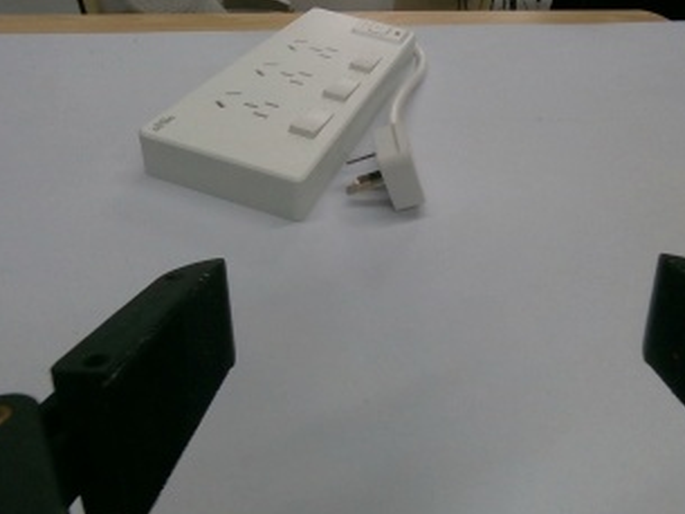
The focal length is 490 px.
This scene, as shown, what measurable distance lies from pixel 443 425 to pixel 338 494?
0.04 m

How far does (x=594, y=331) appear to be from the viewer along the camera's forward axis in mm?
206

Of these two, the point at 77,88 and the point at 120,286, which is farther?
the point at 77,88

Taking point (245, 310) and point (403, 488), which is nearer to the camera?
point (403, 488)

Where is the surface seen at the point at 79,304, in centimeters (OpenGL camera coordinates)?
(-10.2, -1.8, -20.0)

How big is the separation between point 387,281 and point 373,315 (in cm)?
2.1

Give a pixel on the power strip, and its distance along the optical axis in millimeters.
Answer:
[281, 111], 266 millimeters

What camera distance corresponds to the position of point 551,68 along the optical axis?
0.41m

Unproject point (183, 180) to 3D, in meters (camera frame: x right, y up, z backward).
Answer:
(-0.079, 0.038, -0.253)

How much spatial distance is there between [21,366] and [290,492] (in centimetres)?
10.4

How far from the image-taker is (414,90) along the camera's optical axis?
356mm

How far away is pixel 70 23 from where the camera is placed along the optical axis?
42.4cm

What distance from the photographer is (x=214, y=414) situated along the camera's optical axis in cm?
17.0

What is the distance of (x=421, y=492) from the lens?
0.507 feet

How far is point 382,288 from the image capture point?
216 millimetres

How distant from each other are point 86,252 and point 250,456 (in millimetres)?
119

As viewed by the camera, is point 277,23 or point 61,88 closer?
point 61,88

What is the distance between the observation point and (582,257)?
240 mm
